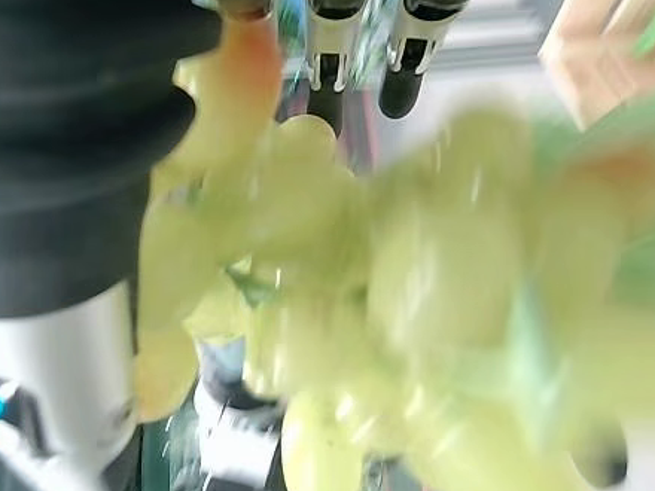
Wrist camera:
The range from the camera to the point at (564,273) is 9.3 cm.
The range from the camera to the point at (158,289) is 10.5 cm.
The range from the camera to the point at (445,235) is 9.1 cm.
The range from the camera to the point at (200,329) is 12.4 cm.
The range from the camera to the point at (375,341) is 10.4 cm.
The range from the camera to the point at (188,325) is 12.3 cm.
